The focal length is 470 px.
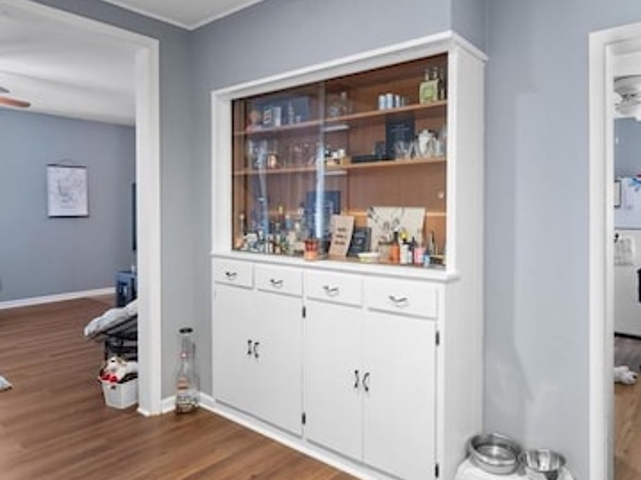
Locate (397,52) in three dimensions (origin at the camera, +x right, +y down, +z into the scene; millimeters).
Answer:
(390, -936, 2222)

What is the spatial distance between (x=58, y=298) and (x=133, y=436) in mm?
4979

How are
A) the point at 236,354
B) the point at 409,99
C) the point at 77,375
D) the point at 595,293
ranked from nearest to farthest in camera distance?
1. the point at 595,293
2. the point at 409,99
3. the point at 236,354
4. the point at 77,375

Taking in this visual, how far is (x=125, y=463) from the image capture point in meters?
2.79

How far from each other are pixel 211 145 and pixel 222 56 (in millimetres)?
615

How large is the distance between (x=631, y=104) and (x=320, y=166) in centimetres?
272

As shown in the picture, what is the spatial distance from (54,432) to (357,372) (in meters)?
2.01

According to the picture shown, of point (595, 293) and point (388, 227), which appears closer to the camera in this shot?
point (595, 293)

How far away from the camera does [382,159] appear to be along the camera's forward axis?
2669 mm

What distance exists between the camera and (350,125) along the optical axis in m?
2.83

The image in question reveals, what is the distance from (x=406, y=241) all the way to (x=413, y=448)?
1.02m

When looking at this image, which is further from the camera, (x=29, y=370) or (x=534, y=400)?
(x=29, y=370)

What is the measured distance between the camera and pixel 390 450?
93.1 inches

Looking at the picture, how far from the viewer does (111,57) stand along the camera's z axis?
13.9 feet

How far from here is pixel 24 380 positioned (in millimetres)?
4127

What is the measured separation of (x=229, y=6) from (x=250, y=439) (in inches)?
108

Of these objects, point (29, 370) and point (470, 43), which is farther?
point (29, 370)

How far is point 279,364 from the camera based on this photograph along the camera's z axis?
290cm

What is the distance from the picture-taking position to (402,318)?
226 cm

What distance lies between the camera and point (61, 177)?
7.24 metres

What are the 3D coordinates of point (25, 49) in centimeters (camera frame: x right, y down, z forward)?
(-244, -162, 410)

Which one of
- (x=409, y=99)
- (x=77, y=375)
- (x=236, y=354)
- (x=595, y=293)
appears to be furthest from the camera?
(x=77, y=375)

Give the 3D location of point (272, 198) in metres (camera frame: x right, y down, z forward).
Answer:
(-0.32, -0.30, 3.33)
